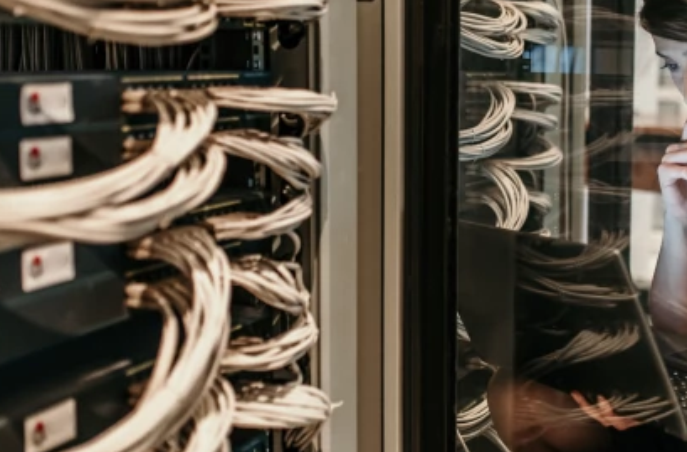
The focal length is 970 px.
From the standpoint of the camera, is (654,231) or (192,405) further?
(654,231)

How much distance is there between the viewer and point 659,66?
1.28m

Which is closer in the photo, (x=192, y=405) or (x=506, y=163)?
(x=192, y=405)

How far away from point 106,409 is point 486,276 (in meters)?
0.66

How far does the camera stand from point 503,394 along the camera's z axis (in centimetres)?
148

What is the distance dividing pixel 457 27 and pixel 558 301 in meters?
0.42

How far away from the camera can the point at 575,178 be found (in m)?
1.41

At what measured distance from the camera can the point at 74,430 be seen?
0.85m

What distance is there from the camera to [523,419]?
1.47 metres

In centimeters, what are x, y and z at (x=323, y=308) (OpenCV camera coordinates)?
(-2, 10, 116)

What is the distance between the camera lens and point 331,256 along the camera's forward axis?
1.16 metres

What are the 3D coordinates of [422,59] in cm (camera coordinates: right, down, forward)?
(10, -21, 124)

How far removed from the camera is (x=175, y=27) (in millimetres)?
851

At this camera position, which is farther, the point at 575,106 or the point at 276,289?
the point at 575,106

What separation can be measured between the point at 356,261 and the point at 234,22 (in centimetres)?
37

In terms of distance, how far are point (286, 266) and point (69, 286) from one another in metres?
0.27

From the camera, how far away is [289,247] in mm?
1137

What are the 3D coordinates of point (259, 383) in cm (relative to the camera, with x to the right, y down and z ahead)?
(-9, 17, 107)

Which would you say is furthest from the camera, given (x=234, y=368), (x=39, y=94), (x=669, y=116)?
(x=669, y=116)

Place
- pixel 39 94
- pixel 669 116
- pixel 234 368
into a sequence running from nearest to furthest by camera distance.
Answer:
1. pixel 39 94
2. pixel 234 368
3. pixel 669 116

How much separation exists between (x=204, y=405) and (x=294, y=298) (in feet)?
0.51

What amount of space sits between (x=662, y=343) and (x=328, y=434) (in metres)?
0.49

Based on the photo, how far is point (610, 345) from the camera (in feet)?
4.39
